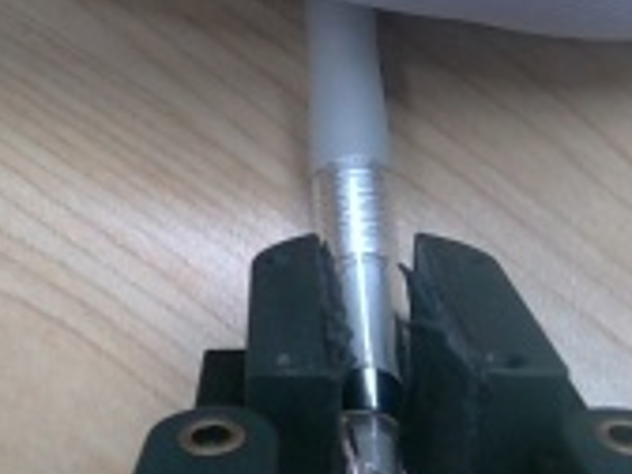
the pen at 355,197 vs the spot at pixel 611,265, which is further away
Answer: I'd go with the spot at pixel 611,265.
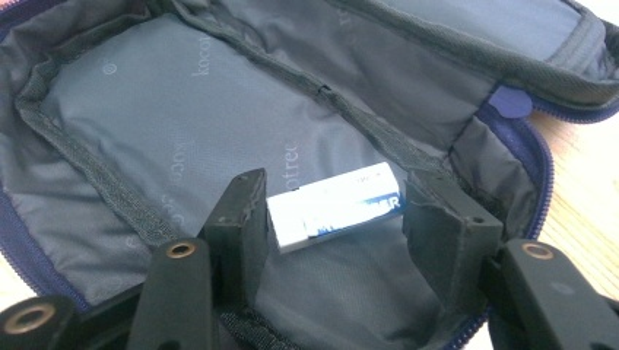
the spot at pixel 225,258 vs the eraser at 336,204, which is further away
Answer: I'd go with the eraser at 336,204.
